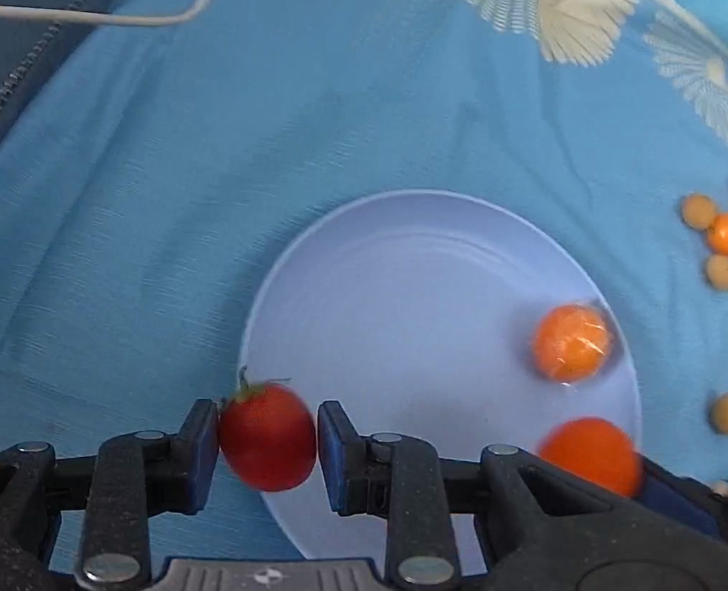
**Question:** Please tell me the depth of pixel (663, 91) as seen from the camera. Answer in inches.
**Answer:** Roughly 16.2 inches.

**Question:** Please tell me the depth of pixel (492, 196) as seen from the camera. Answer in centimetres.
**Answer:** Approximately 29.2 centimetres.

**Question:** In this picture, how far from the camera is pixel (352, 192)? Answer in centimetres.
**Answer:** 26.5 centimetres.

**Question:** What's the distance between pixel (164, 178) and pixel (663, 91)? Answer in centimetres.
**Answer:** It's about 43.3 centimetres.

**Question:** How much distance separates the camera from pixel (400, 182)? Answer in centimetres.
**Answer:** Approximately 27.6 centimetres.

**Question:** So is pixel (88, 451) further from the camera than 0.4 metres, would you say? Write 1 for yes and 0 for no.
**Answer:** 0

